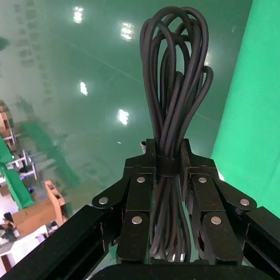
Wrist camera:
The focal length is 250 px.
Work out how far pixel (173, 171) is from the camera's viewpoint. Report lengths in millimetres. Depth: 153 millimetres.
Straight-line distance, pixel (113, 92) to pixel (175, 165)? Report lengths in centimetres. approx 59.0 centimetres
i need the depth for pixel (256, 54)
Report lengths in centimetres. About 36.0 centimetres from the camera.
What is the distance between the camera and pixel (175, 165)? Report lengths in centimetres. It's about 15.3 centimetres away.
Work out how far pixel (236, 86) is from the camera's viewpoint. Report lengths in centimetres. About 40.4 centimetres from the camera.
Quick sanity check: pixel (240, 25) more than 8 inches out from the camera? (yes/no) yes
